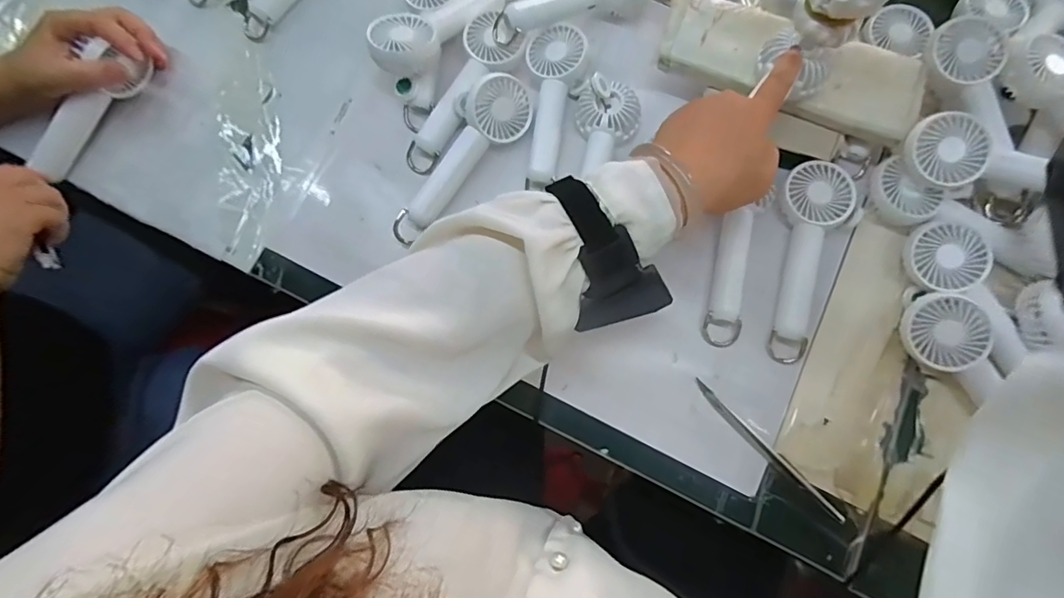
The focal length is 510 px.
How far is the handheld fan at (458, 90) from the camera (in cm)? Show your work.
Edge pixels: (500, 12), (426, 173)
Actual size across the view ≈ 16.0 cm
Apparent size = √((500 − 426)² + (173 − 12)²) = 177 px
Distance from the camera = focal length × actual size / apparent size = 510 × 16.0 / 177 = 46.1 cm
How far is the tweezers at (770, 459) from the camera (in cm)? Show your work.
Edge pixels: (696, 385), (844, 523)
Actual size across the view ≈ 15.4 cm
Apparent size = √((844 − 696)² + (523 − 385)²) = 202 px
Distance from the camera = focal length × actual size / apparent size = 510 × 15.4 / 202 = 38.9 cm
